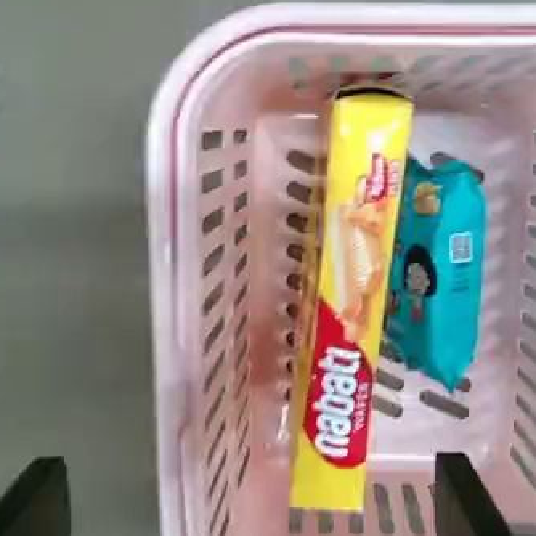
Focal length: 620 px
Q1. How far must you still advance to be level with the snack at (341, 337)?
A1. about 12.3 centimetres

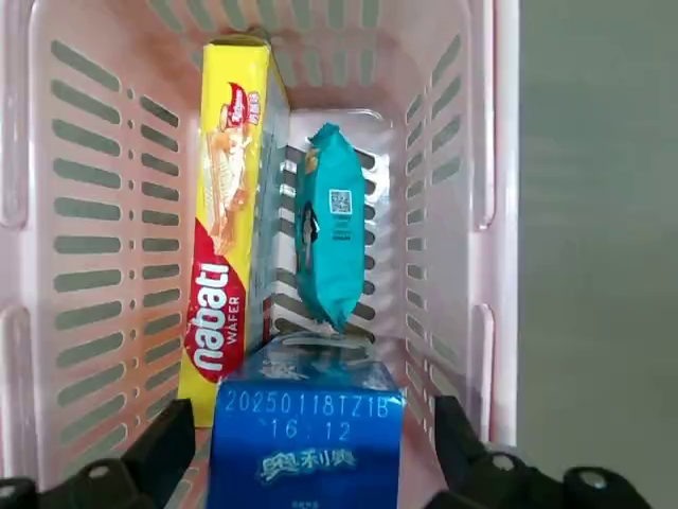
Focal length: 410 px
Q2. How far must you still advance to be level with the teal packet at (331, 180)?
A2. about 10.2 centimetres

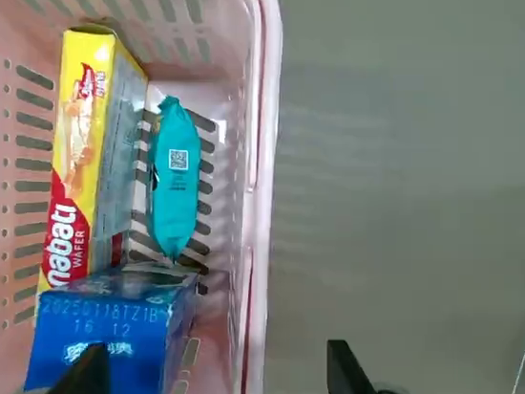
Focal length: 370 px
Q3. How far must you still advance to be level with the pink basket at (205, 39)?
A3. about 12.2 centimetres

